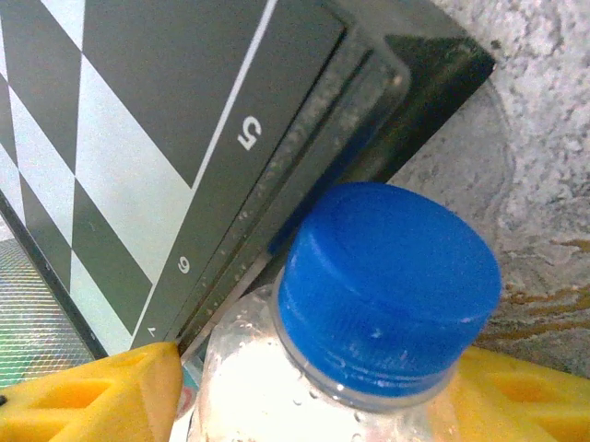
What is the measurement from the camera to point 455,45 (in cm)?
5.3

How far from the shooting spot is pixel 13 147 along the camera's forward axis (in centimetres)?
12.9

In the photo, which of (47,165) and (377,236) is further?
(47,165)

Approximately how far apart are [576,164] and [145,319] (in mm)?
109

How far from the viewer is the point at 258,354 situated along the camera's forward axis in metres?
0.061

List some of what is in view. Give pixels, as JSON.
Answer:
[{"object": "clear blue-capped bottle", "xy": [386, 276]}]

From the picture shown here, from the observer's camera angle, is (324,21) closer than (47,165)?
Yes

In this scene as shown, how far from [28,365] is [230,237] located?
0.227m

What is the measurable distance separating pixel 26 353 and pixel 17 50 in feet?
0.640

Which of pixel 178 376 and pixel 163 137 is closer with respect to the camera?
pixel 163 137

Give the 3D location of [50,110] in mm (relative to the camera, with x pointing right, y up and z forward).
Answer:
(-65, 30, 95)

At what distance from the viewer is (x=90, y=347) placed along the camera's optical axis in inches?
6.18

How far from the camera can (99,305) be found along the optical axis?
0.130 metres

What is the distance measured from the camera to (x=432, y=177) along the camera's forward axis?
0.253ft

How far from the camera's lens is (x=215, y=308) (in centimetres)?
7.5

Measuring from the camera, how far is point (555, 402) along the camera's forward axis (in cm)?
6.2

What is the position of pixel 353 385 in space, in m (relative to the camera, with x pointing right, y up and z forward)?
(0.008, -0.024, 0.053)
